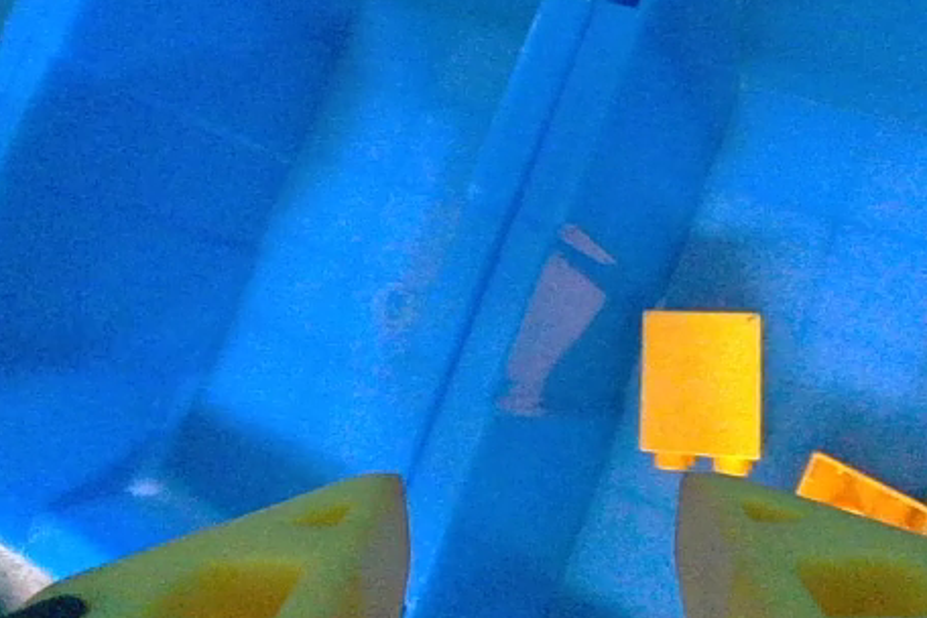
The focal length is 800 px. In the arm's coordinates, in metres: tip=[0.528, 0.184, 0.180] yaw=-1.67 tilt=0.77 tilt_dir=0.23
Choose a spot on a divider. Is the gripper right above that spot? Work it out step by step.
Divider: pixel (545, 188)
Where the gripper would land: (698, 463)
Error right in the image ≈ -0.014 m
Error up in the image ≈ 0.056 m
Image right, in the arm's axes = (cos(yaw), sin(yaw)) = (cos(-1.67), sin(-1.67)) = (-0.099, -0.995)
Image up, in the arm's axes = (-sin(yaw), cos(yaw)) = (0.995, -0.099)
Move = error right * image right + error up * image up = -0.014 * (-0.099, -0.995) + 0.056 * (0.995, -0.099) = (0.057, 0.008) m
Goal = tip + move = (0.528, 0.184) + (0.057, 0.008) = (0.585, 0.192) m
Distance to move = sqrt(0.057^2 + 0.008^2) = 0.058 m
Lined up (within 0.02 m)? 0.058 >= 0.02, so no
